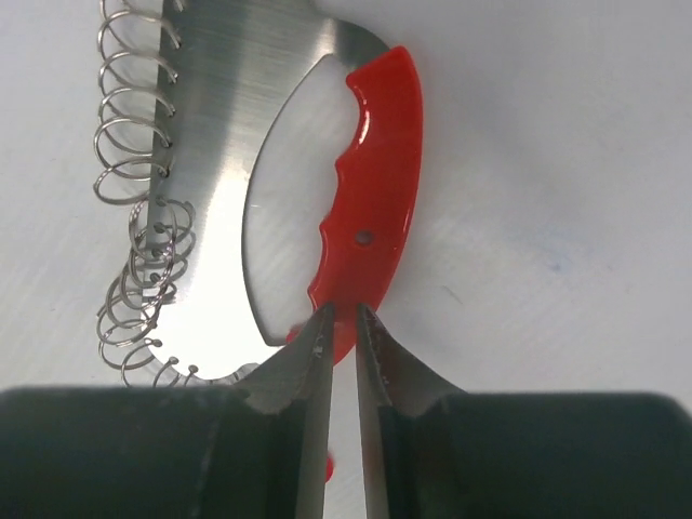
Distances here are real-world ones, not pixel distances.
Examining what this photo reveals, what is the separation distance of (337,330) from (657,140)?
0.121m

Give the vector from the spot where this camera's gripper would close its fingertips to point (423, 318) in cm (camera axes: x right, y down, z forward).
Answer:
(3.0, 0.3, 1.0)

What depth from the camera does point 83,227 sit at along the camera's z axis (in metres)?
0.154

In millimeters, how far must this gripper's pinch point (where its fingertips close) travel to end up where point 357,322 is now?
9

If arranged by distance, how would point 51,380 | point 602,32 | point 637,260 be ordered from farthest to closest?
point 51,380
point 637,260
point 602,32

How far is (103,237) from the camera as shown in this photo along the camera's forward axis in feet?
0.508

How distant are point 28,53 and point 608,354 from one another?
0.228 metres

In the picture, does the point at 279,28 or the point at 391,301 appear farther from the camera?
the point at 391,301

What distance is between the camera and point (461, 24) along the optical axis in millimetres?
124

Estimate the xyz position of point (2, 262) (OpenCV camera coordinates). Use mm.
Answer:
(-133, -1, 161)

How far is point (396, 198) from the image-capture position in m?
0.137

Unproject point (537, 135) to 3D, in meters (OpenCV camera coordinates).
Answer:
(0.061, -0.041, 0.134)

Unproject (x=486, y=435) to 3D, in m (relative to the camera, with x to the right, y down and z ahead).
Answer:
(0.010, 0.013, 0.031)

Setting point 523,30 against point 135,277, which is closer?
point 523,30

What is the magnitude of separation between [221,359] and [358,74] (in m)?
0.118

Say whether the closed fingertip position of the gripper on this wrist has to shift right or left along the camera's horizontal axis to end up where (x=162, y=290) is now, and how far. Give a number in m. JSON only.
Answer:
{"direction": "left", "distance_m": 0.069}

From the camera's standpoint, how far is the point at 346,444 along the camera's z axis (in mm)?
184

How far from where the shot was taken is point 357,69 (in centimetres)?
12.6

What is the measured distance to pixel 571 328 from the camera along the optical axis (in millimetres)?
157

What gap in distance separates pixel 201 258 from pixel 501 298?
4.37 inches

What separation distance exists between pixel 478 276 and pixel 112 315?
0.466ft

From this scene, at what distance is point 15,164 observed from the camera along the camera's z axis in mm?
147

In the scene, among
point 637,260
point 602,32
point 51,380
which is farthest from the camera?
point 51,380

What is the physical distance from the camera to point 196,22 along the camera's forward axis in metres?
0.127

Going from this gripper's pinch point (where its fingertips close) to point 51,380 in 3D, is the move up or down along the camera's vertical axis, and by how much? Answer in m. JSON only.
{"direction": "down", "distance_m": 0.032}

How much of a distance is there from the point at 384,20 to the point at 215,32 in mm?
51

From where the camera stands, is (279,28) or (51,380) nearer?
(279,28)
